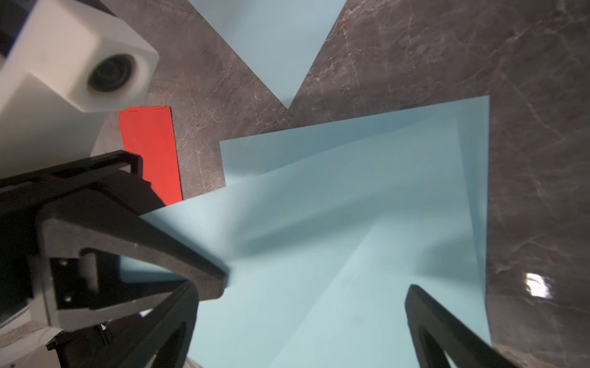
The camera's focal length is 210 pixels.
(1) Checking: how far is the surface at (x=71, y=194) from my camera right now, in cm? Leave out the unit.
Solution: 9.3
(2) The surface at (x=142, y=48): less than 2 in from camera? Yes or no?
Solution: No.
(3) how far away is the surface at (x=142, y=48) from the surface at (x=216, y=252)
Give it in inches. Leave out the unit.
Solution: 3.8
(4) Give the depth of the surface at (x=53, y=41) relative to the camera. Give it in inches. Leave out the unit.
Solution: 2.7
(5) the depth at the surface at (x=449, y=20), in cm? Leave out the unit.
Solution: 8.9
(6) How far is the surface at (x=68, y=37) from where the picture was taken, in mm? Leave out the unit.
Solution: 69
